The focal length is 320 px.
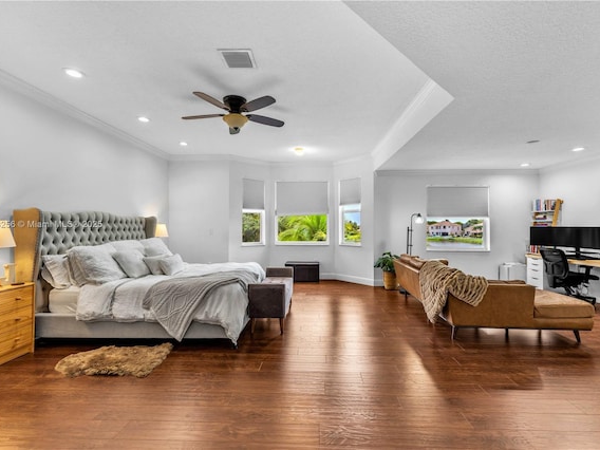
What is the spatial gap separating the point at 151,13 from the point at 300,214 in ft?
18.2

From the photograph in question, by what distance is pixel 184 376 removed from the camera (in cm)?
278

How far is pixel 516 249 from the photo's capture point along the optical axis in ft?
22.7

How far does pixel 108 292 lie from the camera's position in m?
3.47

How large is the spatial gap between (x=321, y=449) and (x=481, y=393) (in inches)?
55.2

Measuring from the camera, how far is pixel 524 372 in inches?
111

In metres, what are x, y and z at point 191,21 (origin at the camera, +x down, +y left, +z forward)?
(-1.49, 0.79, 2.37)

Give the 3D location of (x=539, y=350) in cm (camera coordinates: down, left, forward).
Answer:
(131, -252, 333)

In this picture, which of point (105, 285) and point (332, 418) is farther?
point (105, 285)

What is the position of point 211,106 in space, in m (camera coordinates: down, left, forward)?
(-1.49, 1.10, 4.03)

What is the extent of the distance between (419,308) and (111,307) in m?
4.22

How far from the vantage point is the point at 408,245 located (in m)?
7.04

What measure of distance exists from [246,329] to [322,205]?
4092mm

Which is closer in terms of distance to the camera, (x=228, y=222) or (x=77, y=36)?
(x=77, y=36)

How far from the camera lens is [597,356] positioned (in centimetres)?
317

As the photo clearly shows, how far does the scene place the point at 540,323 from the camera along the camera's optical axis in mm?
3425

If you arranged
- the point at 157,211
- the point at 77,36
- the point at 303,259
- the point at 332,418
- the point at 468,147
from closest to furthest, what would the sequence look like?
the point at 332,418 → the point at 77,36 → the point at 468,147 → the point at 157,211 → the point at 303,259

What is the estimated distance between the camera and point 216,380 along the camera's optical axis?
2699 mm

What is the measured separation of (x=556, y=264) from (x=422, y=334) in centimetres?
319

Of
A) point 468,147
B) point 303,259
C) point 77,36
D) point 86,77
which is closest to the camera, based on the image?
point 77,36

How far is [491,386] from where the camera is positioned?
257 centimetres

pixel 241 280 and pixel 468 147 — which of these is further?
pixel 468 147

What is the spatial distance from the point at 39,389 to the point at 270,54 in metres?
3.34
